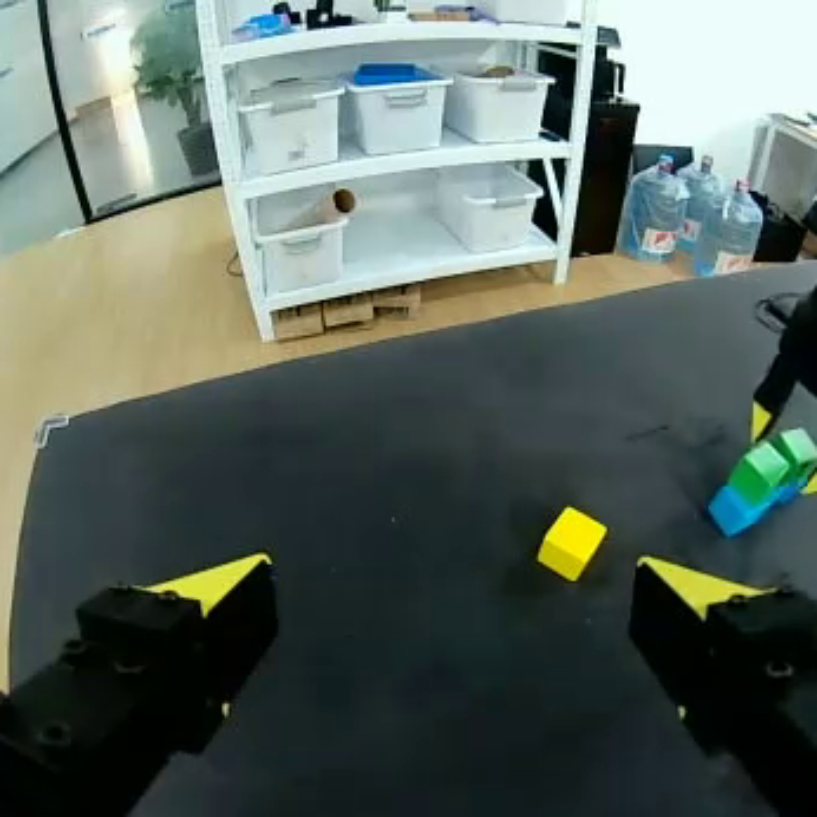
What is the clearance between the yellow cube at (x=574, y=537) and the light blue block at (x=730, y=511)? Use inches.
About 3.9 in.
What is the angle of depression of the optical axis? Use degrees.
About 47 degrees.
